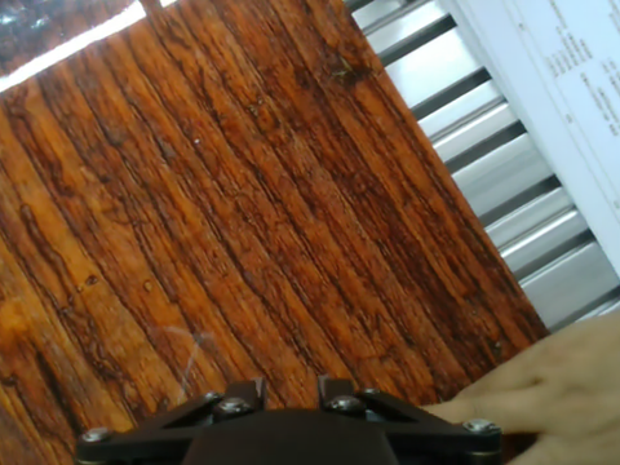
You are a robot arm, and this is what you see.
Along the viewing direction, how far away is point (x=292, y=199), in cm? 35.3
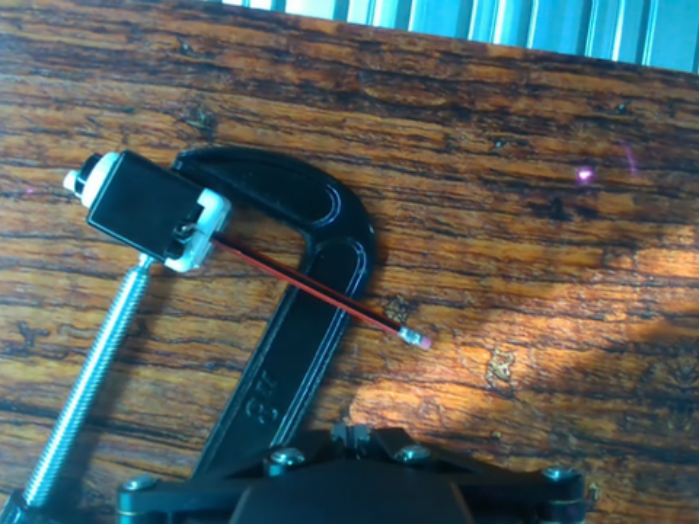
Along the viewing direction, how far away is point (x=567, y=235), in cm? 42.8
